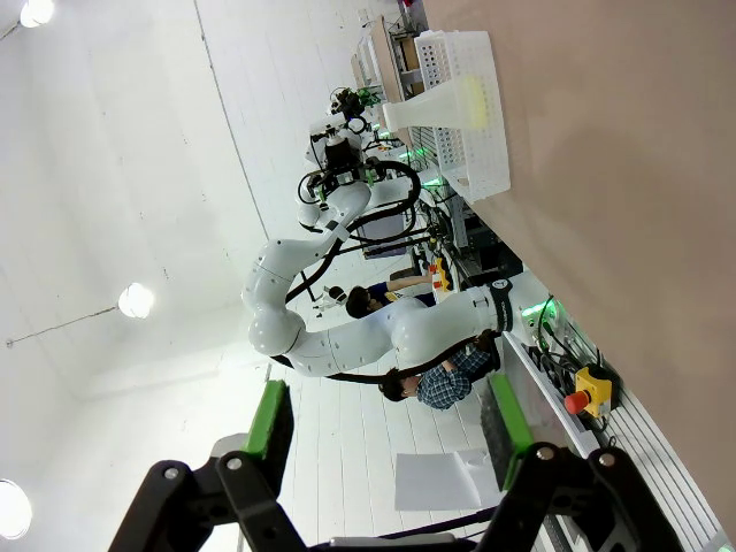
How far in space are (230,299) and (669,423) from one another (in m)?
4.930

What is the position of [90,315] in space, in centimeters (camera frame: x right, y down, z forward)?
(-332.8, 39.3, 419.6)

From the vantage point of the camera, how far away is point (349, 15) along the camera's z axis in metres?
3.701

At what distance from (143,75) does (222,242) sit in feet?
6.743

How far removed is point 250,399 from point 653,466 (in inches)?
131.44

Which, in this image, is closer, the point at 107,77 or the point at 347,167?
the point at 347,167

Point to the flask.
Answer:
(428, 112)

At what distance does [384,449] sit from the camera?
2.802 m

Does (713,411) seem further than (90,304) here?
No

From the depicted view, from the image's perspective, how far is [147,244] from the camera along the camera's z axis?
424.6 cm

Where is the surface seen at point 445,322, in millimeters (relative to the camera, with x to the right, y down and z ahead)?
(167, 88, 908)

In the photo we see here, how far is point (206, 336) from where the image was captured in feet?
14.506

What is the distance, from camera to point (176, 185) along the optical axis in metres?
4.051

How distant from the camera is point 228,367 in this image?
152.37 inches

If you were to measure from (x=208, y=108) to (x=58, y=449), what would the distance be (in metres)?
3.722

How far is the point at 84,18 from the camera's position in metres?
2.905

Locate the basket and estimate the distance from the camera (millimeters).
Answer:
(489,161), 639 millimeters

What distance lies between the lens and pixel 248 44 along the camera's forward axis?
3580 millimetres

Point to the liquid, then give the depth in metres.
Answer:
(474, 102), 0.586 metres

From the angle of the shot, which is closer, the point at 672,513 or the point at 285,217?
the point at 672,513
